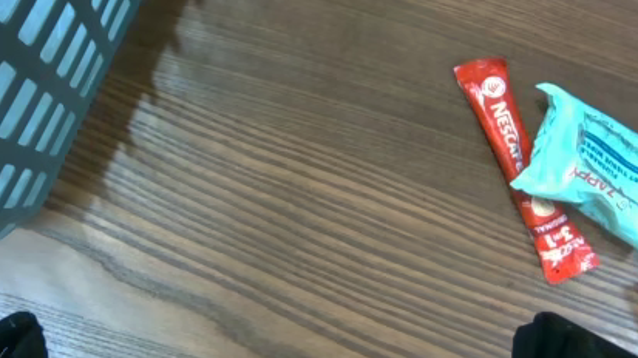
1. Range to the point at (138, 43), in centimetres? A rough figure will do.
Approximately 32 centimetres
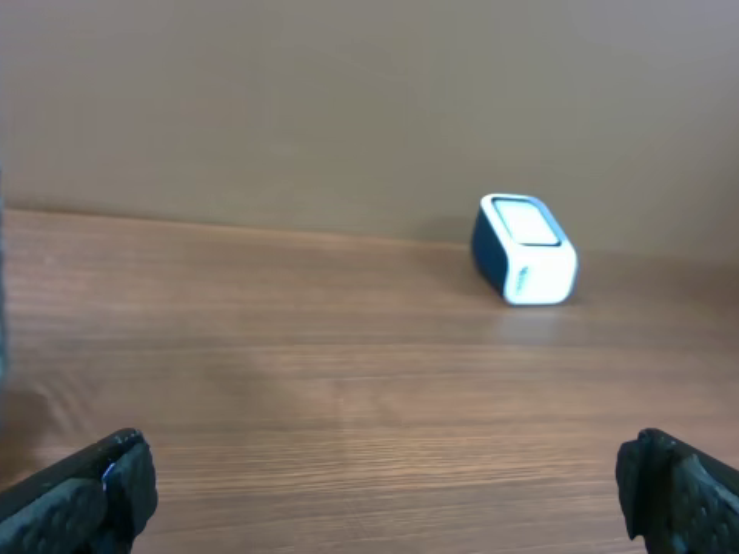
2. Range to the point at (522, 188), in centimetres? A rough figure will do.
Approximately 66 centimetres
